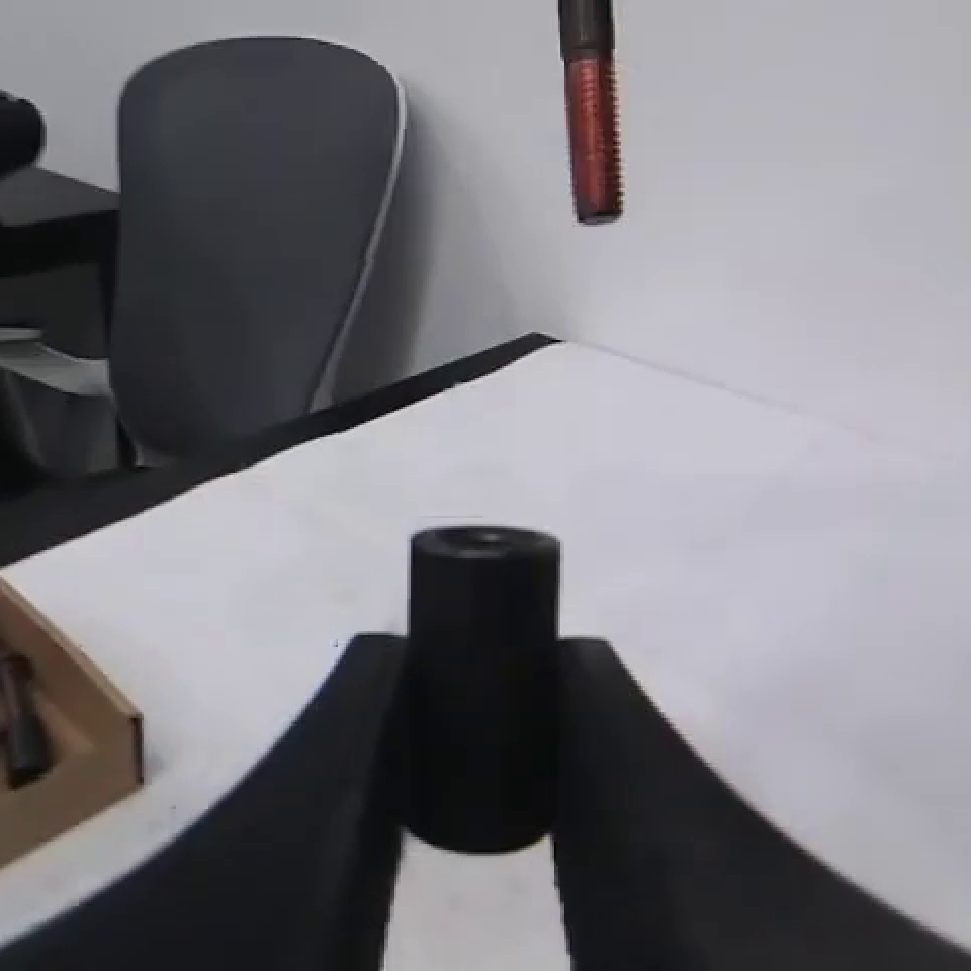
Estimate the distance between the camera and the reddish threaded bolt.
[A] 0.172m
[B] 0.351m
[C] 0.084m
A
Can you estimate how long the reddish threaded bolt is?
[A] 0.028m
[B] 0.017m
A
Could you estimate how far the upright black sleeve is from the camera?
[A] 0.106m
[B] 0.052m
A
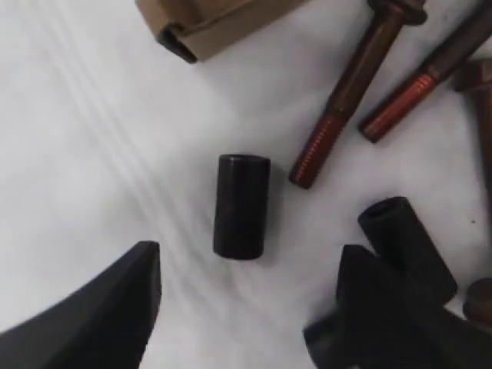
Estimate the distance between the camera and the black sleeve.
[A] 0.127m
[B] 0.082m
[C] 0.197m
A
Can you estimate how long the black sleeve is?
[A] 0.010m
[B] 0.019m
[C] 0.005m
[D] 0.036m
D
Could you estimate how far the desk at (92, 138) is from the camera?
[A] 0.074m
[B] 0.145m
[C] 0.038m
B
